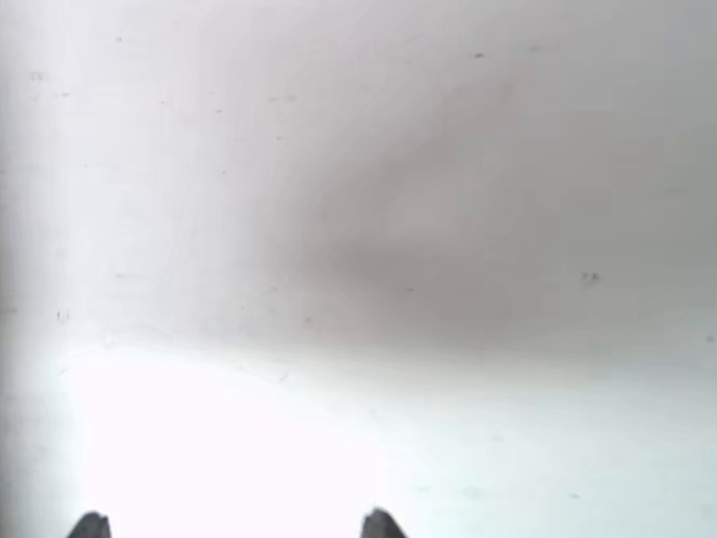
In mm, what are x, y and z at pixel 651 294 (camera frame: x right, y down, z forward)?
(72, 5, 164)

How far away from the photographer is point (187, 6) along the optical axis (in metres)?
0.148

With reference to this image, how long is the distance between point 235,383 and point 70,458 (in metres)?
0.056

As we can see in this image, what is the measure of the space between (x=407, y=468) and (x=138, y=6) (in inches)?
5.73

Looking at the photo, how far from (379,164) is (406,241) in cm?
2.1

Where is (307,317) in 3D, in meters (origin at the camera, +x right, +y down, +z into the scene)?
(-0.016, 0.013, 0.156)

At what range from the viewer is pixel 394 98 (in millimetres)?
155

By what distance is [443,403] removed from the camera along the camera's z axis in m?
0.161

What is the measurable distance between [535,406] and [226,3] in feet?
0.440

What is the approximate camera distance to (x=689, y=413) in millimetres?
167

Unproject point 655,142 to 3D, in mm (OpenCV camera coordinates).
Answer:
(73, -31, 163)

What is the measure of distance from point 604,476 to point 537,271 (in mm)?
52

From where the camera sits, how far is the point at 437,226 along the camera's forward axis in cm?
15.9

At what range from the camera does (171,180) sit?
15.0 cm

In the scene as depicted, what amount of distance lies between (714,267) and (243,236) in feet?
0.396

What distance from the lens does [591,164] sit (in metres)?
0.161

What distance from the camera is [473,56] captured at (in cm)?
15.7

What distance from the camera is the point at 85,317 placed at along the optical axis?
150 millimetres
